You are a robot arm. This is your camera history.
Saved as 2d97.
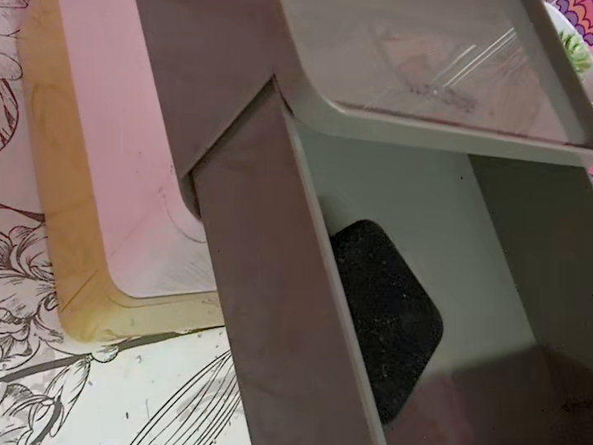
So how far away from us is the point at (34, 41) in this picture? 31.8 centimeters
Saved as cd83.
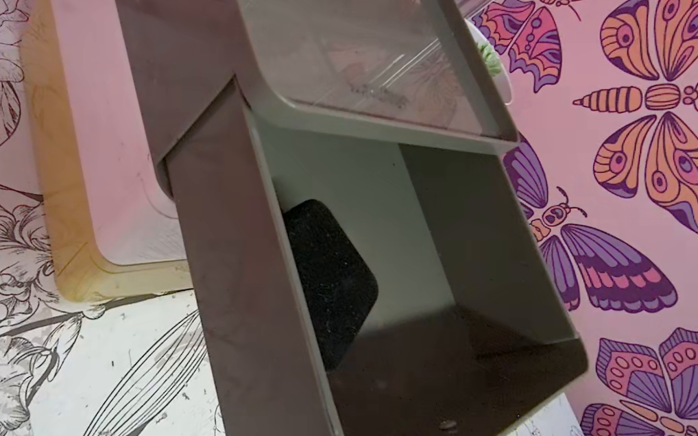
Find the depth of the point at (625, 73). 71.2 centimeters
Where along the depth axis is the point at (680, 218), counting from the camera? 69.8 centimeters
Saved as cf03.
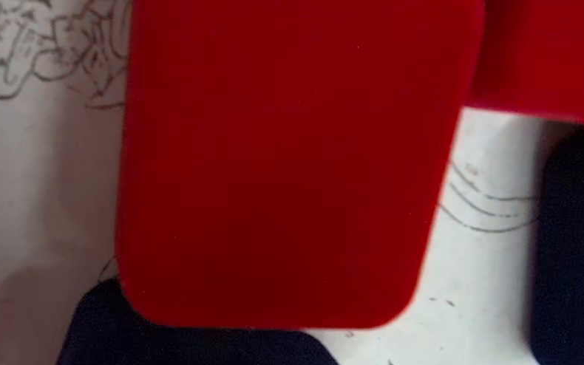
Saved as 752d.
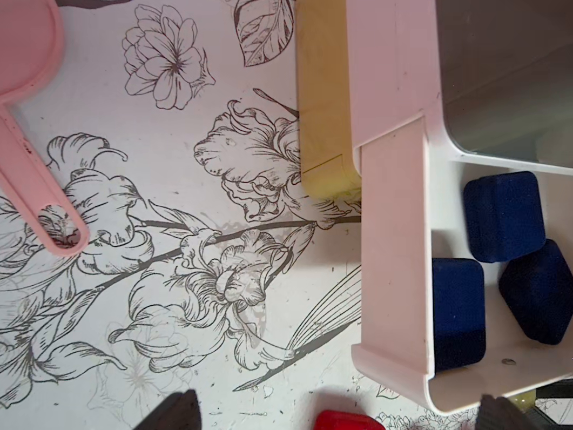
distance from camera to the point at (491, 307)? 23.5 centimeters
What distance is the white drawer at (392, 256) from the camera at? 17.3 centimeters
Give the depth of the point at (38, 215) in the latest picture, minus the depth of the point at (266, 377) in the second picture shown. 7.7 centimeters
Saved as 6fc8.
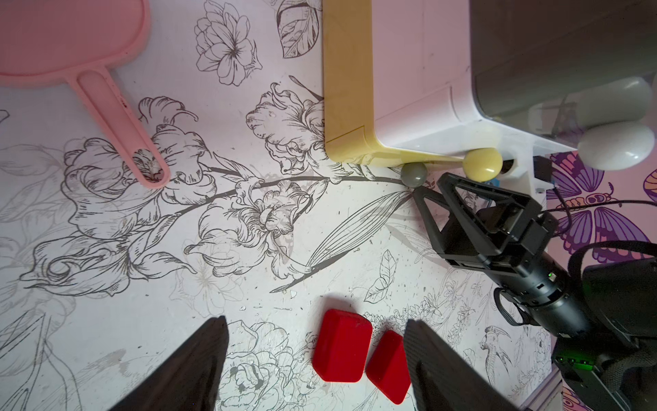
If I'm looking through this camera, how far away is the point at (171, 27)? 17.8 centimeters
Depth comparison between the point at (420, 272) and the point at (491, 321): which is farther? the point at (491, 321)
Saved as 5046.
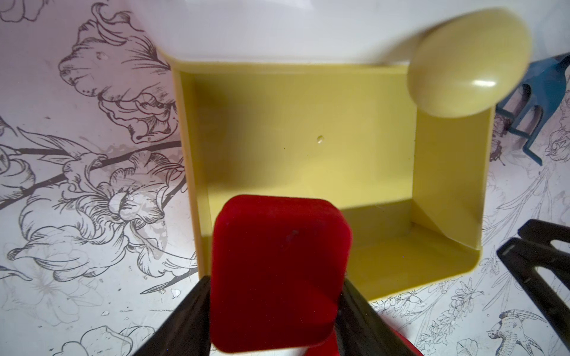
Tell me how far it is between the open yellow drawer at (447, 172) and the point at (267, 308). 16.9 centimeters
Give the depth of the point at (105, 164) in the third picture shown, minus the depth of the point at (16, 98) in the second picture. -19.2 centimeters
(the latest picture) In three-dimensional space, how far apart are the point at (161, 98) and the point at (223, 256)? 11.7 centimeters
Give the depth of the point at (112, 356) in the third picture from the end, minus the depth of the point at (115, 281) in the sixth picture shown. 8.2 centimeters
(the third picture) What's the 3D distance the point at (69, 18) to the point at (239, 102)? 3.6 centimeters
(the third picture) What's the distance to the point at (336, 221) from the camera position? 8.1 centimeters
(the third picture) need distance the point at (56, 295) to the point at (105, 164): 2.7 centimeters
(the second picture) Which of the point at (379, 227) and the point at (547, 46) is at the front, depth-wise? the point at (379, 227)
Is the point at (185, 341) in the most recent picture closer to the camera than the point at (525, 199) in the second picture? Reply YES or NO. YES
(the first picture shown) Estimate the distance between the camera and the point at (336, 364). 14.1 centimeters
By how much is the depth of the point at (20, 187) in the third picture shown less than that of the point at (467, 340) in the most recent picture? 16.3 centimeters
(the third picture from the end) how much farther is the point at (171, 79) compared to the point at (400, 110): 8.3 centimeters
